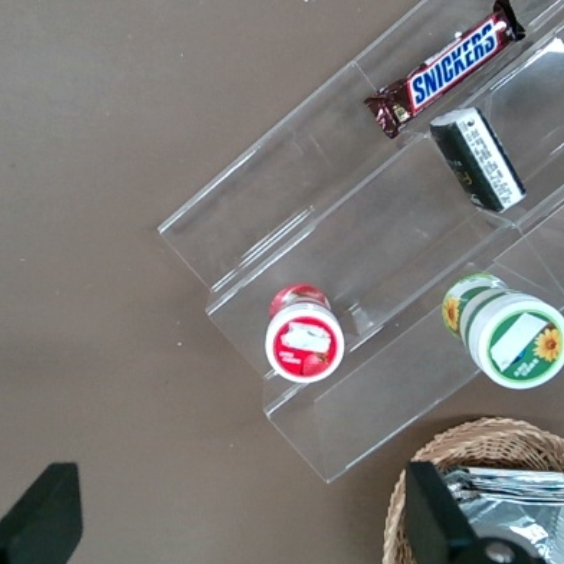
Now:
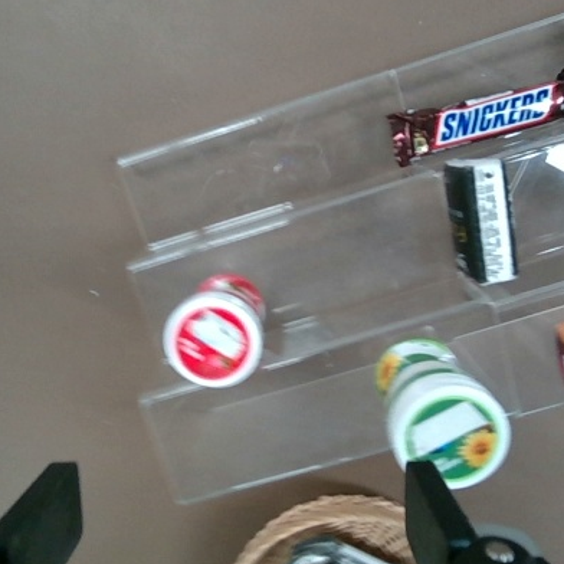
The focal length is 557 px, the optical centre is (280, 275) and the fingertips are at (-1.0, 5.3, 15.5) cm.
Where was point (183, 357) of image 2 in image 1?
[287, 366]
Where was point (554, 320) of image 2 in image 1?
out of view
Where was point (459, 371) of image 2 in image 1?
[510, 291]
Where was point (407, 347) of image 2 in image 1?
[460, 287]
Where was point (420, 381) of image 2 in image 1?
[482, 311]
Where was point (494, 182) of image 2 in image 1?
[476, 127]
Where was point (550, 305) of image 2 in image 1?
[562, 206]
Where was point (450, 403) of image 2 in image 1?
[512, 319]
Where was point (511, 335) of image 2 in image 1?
[540, 241]
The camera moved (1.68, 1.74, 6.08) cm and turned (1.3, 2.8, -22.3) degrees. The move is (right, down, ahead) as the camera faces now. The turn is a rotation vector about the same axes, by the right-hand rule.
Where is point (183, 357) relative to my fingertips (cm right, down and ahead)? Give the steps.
In image 1: (287, 366)
Lens distortion: small
With the camera's turn undone = (287, 366) rotated by (-1.3, -2.8, 22.3) degrees = (223, 369)
Disparity in x = 223 - 183 = 40 px
Pixels from centre = 223 - 280 = -57 px
Depth = (focal length * move right - pixels from centre * move ahead) / disparity = (557 * 1.68 - (-57) * 6.08) / 40 = (935.76 - (-346.56)) / 40 = 1282.32 / 40 = 32.1 cm
Right of the camera = (x - centre x) * depth / focal length = (183 - 280) * 32.1 / 557 = -5.6 cm
Down from the camera = (y - centre y) * depth / focal length = (357 - 275) * 32.1 / 557 = 4.7 cm
From the fingertips = (right, down, depth) - fingertips = (-5.6, 4.7, 32.1) - (-1.0, 5.3, 15.5) = (-4.6, -0.6, 16.6) cm
Between the fingers? no
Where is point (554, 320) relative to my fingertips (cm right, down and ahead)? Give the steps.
In image 1: out of view, so can't triangulate
Depth by eye: about 34.1 cm
Right of the camera: about 17.0 cm
Down from the camera: about 2.8 cm
From the fingertips = (right, down, depth) - fingertips = (17.0, 2.8, 34.1) - (-1.0, 5.3, 15.5) = (18.0, -2.5, 18.6) cm
Between the fingers? no
